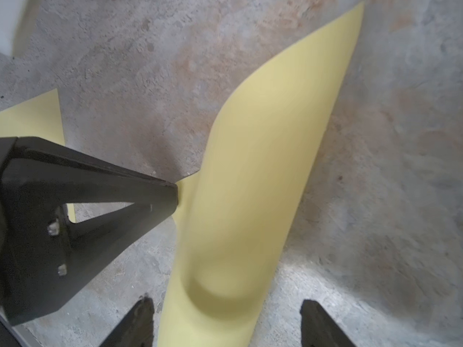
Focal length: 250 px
Robot: what's my move to the paper at pixel <33, 118> in my own frame, on all axes?
(A) left by 181 mm; down by 26 mm; forward by 160 mm
(B) right by 181 mm; up by 26 mm; forward by 160 mm
(C) right by 181 mm; down by 26 mm; forward by 160 mm
(D) left by 181 mm; up by 26 mm; forward by 160 mm
=> (D) left by 181 mm; up by 26 mm; forward by 160 mm
